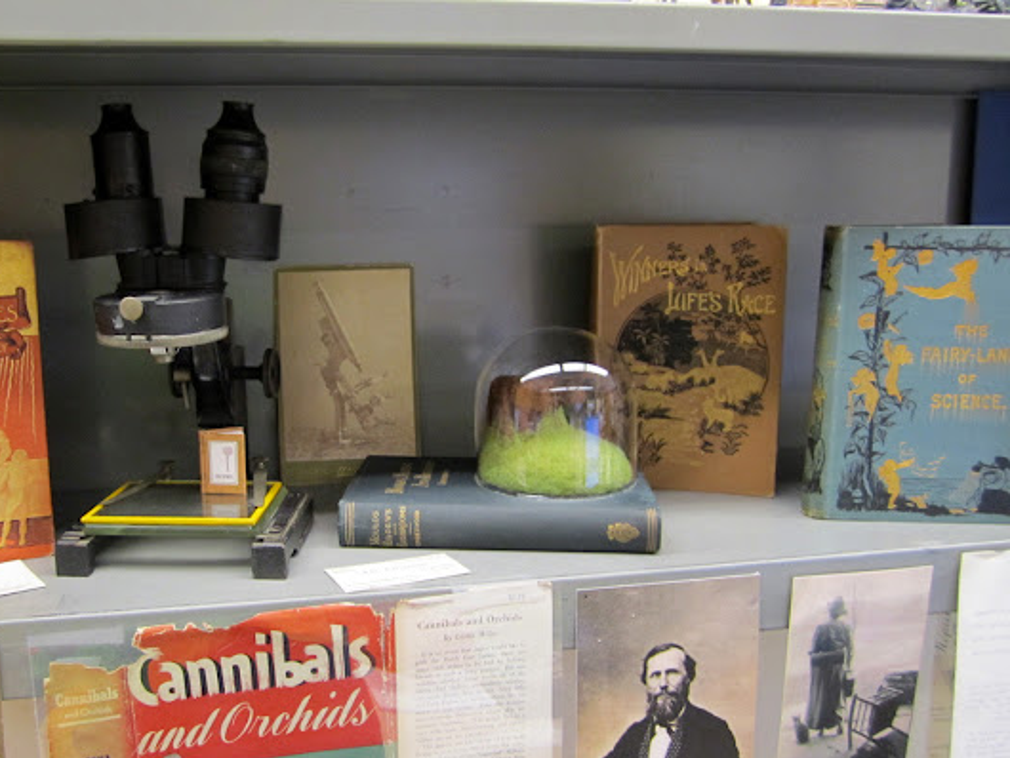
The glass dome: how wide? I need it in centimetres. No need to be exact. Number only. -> 10
